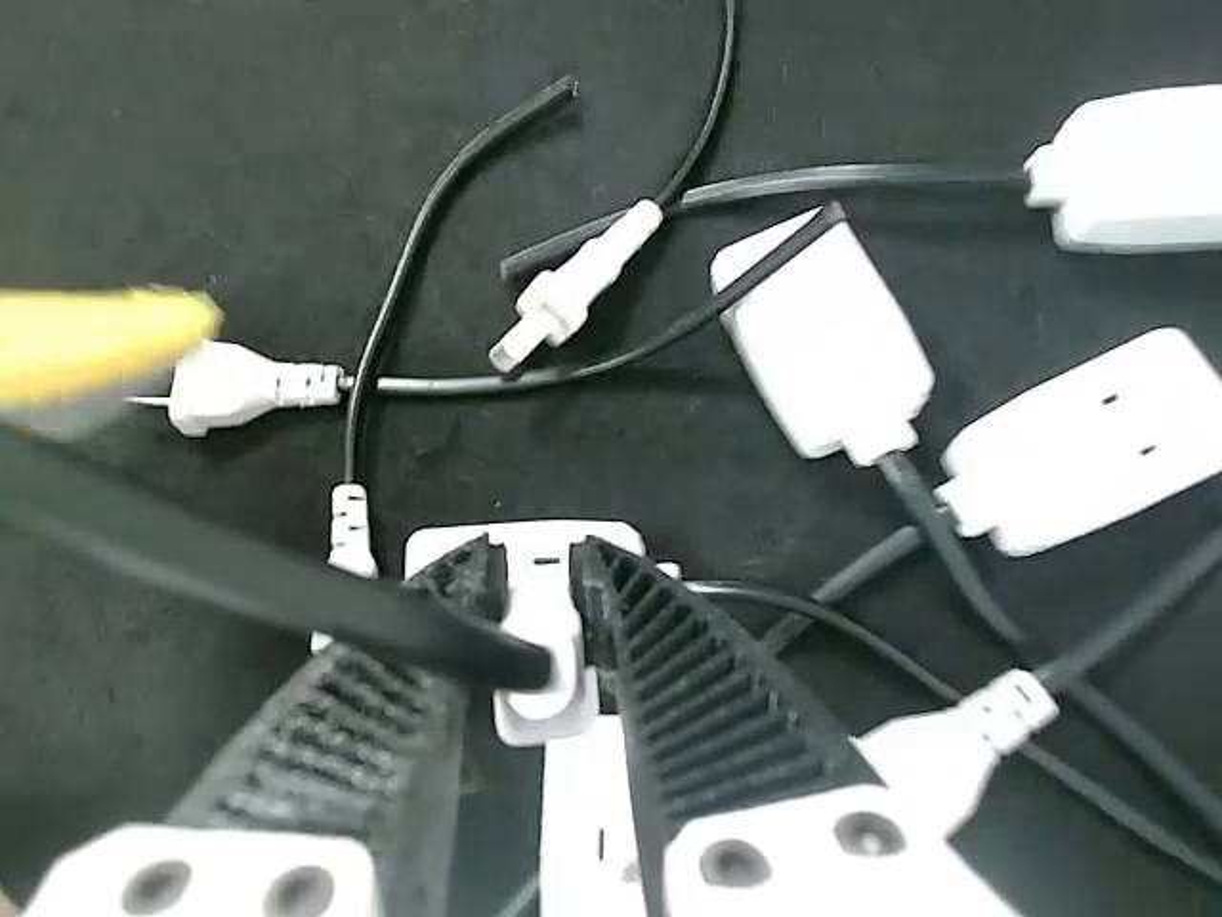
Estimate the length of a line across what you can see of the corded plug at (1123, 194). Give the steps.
True size ≈ 3.4 cm
Edges: (1123, 94), (1123, 251)
Size in pixels = 251 - 94 = 157 px
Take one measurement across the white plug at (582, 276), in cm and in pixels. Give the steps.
True size ≈ 5.4 cm
Edges: (494, 366), (654, 205)
Size in pixels = √((654 - 494)² + (366 - 205)²) = 227 px
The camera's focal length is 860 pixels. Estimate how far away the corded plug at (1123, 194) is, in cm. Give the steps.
Distance from the camera = focal length · true size / size in pixels = 860 · 3.4 / 157 = 18.6 cm
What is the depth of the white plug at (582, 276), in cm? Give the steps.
Distance from the camera = focal length · true size / size in pixels = 860 · 5.4 / 227 = 20.5 cm
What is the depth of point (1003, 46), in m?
0.219
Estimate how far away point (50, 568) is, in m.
0.212
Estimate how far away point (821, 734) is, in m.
0.089
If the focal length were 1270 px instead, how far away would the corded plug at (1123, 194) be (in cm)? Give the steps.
Distance from the camera = focal length · true size / size in pixels = 1270 · 3.4 / 157 = 27.5 cm
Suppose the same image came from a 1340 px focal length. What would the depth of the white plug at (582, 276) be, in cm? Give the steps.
Distance from the camera = focal length · true size / size in pixels = 1340 · 5.4 / 227 = 31.9 cm
